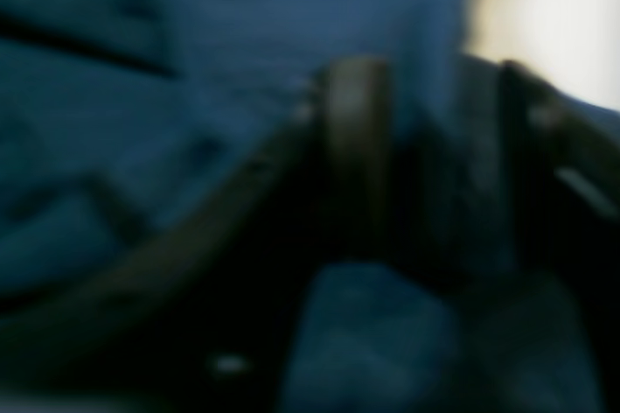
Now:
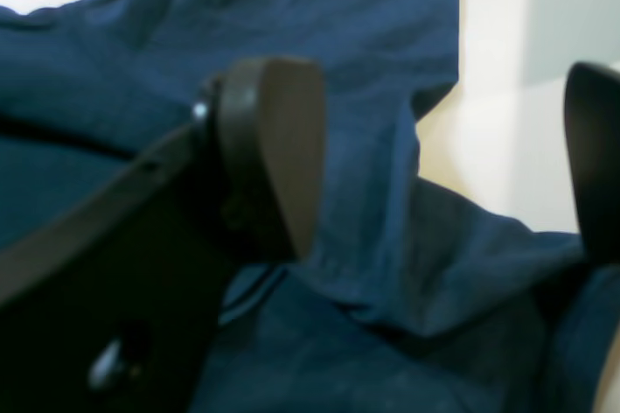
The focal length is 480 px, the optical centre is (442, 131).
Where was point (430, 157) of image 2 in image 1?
[497, 34]
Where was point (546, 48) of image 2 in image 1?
out of view
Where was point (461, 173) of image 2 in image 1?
[542, 55]
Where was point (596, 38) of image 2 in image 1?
out of view
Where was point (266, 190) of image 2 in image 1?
on the gripper
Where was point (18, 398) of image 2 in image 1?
on the gripper
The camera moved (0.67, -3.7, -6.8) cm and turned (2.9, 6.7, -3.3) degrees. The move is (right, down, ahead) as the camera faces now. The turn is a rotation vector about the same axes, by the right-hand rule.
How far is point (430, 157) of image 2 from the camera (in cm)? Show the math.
In image 1: (497, 34)
Lens distortion: small
Without the rotation = (497, 34) rotated by (-2.9, -6.7, 3.3) degrees = (445, 61)
Parallax in y = 61 − 157 = -96 px
Pixels from centre = 61 − 131 = -70 px
Depth = (focal length × move down − pixels from centre × move ahead) ÷ parallax = (480 × (-3.7) − (-70) × (-6.8)) ÷ (-96) = (-1776 − 476) ÷ (-96) = -2252 ÷ (-96) = 23.5 cm
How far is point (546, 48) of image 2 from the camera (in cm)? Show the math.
In image 1: out of view, so can't triangulate
Depth ≈ 27.1 cm
